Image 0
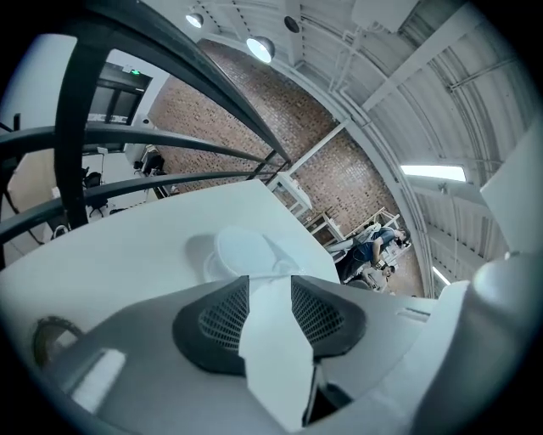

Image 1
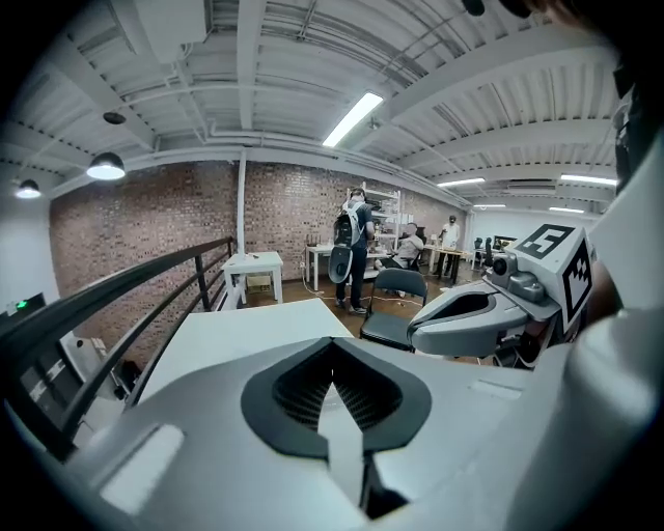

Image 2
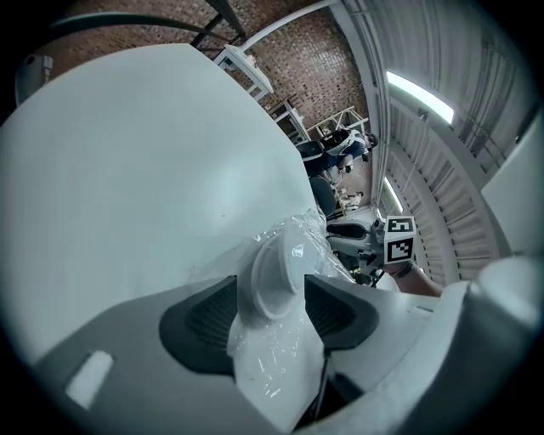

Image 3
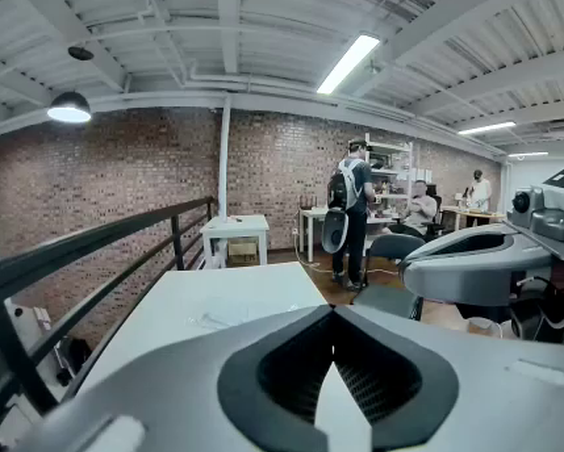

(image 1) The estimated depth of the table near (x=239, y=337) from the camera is 0.4 m.
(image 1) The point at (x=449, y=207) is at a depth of 4.8 m.
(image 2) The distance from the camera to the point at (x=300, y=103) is 2.1 m.
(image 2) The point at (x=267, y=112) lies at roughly 2.2 m from the camera.
